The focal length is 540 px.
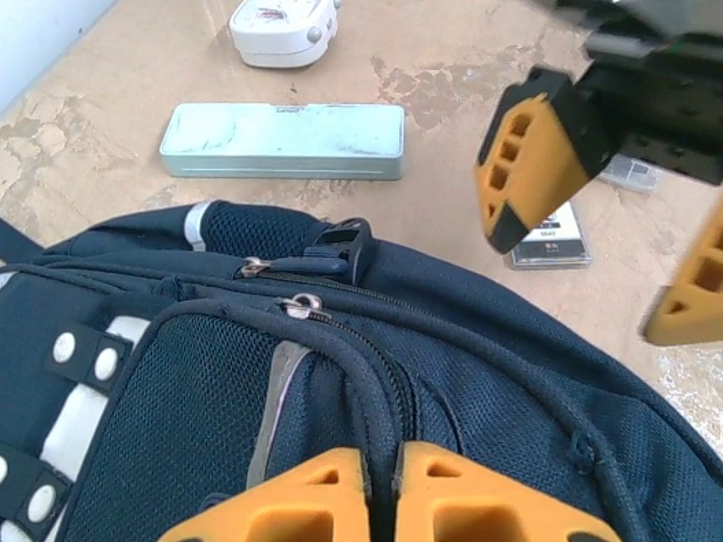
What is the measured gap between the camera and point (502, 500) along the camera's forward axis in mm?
70

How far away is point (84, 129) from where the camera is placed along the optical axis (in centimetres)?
48.5

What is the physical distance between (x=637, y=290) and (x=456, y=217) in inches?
5.44

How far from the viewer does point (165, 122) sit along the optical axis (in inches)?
19.14

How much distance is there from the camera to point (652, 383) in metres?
0.33

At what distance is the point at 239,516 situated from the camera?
0.225 ft

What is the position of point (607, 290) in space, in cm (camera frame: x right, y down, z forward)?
(17.1, 1.3, 36.7)

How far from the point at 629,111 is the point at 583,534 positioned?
206 mm

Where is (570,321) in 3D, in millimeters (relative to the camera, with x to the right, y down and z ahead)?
(140, 34, 354)

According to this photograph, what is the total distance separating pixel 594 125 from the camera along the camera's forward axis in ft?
0.78

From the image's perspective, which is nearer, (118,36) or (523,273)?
(523,273)

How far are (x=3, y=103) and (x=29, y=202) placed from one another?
0.18m

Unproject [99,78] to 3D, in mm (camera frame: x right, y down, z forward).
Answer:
(-257, -188, 528)

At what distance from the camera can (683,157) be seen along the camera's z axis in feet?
0.71

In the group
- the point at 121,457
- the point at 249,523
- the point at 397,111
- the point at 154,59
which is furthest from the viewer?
the point at 154,59

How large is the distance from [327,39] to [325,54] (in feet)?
0.08

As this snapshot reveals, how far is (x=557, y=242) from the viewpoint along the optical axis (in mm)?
379

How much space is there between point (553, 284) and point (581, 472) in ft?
0.86

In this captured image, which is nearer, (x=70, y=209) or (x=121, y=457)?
(x=121, y=457)

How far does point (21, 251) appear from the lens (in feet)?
1.33

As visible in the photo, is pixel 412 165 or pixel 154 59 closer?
pixel 412 165

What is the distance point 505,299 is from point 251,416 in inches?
4.02

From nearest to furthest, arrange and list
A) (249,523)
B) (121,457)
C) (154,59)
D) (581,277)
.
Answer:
(249,523) < (121,457) < (581,277) < (154,59)
